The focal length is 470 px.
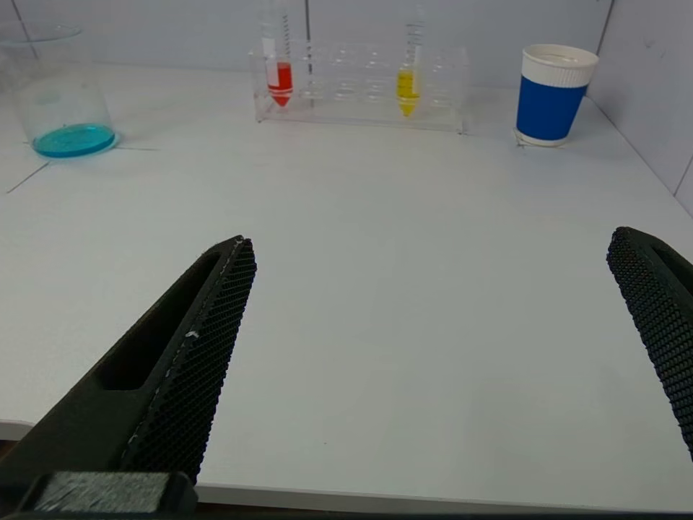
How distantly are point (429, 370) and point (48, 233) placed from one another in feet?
0.987

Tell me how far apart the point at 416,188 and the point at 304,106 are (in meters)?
0.207

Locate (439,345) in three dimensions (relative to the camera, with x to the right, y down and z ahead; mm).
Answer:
(56, 51, 274)

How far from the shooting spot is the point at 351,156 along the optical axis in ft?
1.554

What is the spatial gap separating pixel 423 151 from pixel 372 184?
0.297 ft

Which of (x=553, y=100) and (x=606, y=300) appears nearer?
(x=606, y=300)

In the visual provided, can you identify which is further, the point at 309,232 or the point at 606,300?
the point at 309,232

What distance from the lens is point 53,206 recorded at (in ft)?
1.324

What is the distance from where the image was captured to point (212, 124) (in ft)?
1.756

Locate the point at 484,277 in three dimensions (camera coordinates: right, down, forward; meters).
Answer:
(0.097, 0.012, 0.323)

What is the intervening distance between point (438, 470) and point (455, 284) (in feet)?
0.443

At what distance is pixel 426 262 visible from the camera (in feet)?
1.107

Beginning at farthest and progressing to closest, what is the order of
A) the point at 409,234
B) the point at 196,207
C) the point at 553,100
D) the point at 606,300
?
the point at 553,100
the point at 196,207
the point at 409,234
the point at 606,300

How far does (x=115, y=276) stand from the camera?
1.084 ft

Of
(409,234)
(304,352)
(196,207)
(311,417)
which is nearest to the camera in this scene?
(311,417)

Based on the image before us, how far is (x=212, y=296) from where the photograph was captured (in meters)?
0.098

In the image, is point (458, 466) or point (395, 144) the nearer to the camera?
point (458, 466)

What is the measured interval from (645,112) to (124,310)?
52.6cm

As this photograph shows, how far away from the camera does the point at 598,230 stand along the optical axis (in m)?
0.367

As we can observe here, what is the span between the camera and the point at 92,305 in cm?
30.9

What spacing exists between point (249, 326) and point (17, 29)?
38.1 cm

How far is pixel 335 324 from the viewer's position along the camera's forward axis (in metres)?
0.291

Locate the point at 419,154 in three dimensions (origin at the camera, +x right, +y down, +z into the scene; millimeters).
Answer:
(75, -107, 477)
